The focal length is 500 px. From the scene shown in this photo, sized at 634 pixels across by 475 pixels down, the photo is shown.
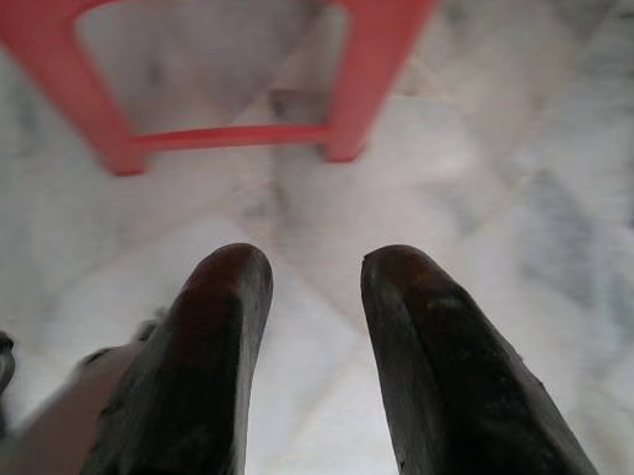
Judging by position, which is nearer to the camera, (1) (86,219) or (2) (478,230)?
(1) (86,219)

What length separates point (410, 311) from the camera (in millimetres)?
72

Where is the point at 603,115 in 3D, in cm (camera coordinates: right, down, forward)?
(42.8, -18.2, 75.2)

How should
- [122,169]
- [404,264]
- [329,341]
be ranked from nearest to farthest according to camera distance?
[404,264] < [122,169] < [329,341]

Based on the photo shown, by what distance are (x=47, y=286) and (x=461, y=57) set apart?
25.12 inches

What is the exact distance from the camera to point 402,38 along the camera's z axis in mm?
312

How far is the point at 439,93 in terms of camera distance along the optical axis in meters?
0.684

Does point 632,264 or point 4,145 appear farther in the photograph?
point 632,264

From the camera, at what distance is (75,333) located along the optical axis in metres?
0.605

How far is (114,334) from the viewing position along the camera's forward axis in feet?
2.010

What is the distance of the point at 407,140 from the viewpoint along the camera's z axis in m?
0.674

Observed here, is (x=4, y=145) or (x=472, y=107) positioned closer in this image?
(x=4, y=145)

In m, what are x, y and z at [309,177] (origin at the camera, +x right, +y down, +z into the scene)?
(-0.012, -0.080, 0.651)

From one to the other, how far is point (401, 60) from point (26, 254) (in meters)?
0.513

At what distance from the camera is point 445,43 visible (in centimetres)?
69.4

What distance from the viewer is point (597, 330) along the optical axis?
0.723m

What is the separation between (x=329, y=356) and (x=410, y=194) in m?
0.245

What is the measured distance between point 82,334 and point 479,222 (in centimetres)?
54.9

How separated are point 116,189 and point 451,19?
1.714 ft

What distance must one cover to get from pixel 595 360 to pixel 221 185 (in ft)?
1.908

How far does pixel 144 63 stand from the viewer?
610mm

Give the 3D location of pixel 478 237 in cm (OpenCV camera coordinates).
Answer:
(22.3, -0.1, 69.4)

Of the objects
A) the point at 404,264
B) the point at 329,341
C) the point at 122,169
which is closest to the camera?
the point at 404,264
